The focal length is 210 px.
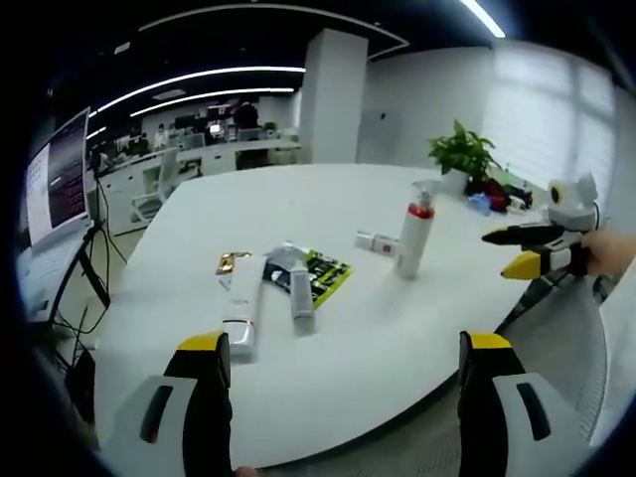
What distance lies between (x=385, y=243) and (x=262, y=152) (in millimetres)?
3346

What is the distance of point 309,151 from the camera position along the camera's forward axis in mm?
2654

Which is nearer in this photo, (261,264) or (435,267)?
(261,264)

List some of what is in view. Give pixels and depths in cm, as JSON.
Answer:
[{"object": "green-black sachet", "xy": [326, 274], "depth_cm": 35.4}, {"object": "small white bottle", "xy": [375, 241], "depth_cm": 42.0}, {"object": "small gold packet", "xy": [226, 263], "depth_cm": 35.4}, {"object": "potted plant", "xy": [462, 154], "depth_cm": 82.0}, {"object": "tall white bottle", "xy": [412, 237], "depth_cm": 32.1}, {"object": "white table", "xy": [298, 199], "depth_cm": 65.6}]

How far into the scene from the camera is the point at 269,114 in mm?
4660

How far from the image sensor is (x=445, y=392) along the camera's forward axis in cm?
19.5

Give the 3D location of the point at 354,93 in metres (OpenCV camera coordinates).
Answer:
(0.210, -2.076, 2.355)

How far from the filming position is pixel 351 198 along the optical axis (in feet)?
2.28

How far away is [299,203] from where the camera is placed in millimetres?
626

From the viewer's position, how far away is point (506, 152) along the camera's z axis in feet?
5.06

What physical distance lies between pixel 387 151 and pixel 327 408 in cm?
337.3

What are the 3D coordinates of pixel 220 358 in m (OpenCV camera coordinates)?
(-0.053, 0.051, 0.073)

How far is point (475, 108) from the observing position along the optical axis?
165.8 cm

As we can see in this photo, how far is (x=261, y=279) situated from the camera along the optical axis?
0.32 metres

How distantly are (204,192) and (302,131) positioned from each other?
2.43 meters

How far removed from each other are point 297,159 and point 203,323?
3.09 metres

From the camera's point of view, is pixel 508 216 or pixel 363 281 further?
pixel 508 216

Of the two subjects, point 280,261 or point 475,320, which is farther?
point 280,261
